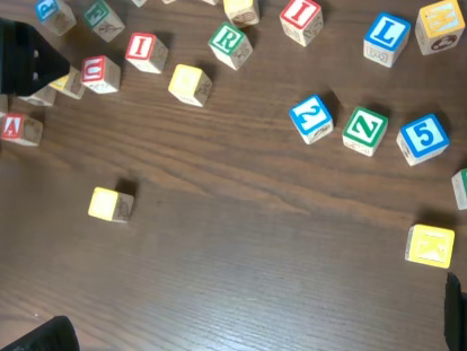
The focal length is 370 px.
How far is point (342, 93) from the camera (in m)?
0.36
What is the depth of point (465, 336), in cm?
8.7
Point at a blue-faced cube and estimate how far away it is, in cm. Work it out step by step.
Location: (386, 37)
Edge pixels: (368, 30), (403, 47)
Span in pixels = √((403 - 368)² + (47 - 30)²) = 39 px
True span ≈ 3.4 cm
Depth = focal length · true span / span in pixels = 370 · 3.4 / 39 = 32.3 cm
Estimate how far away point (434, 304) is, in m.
0.31
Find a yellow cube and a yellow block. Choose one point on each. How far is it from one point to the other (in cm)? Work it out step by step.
Yellow cube: at (429, 248), depth ≈ 29.2 cm
Yellow block: at (103, 202), depth ≈ 38.2 cm
Offset across the image ≈ 29.9 cm
Depth offset = 38.2 - 29.2 = 9.0 cm
Distance = √(offset across the image² + depth offset²) = √(29.9² + 9.0²) = 31.2 cm
